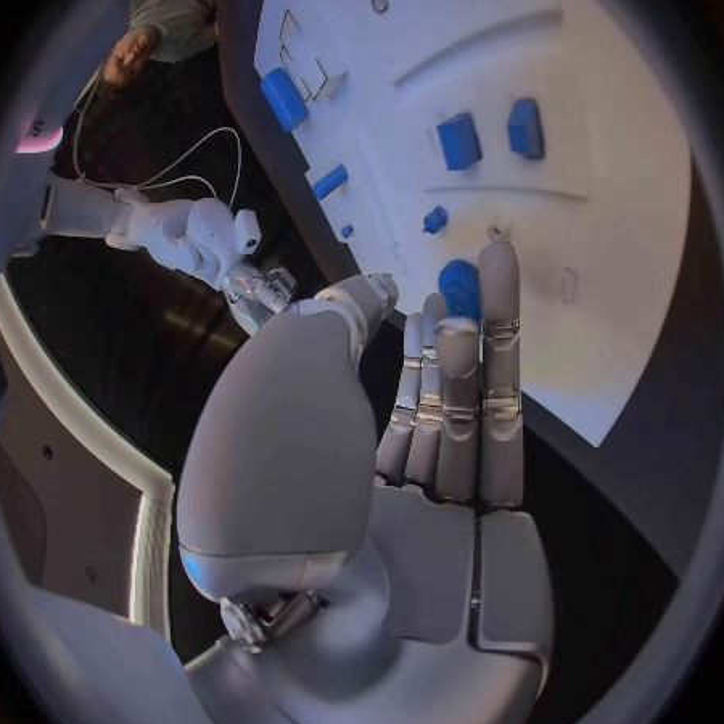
Which has the lower depth value, pixel (340, 226) or pixel (322, 248)?
pixel (340, 226)

Measure how much further back pixel (420, 197) is relative to pixel (534, 224).
2.7 inches

Tell me how far into the scene pixel (345, 267) sits, measured from the camera.
18.2 inches

At what distance from the camera does pixel (314, 134) appear?
8.0 inches

Please report the distance between the lens and pixel (433, 169).
4.7 inches

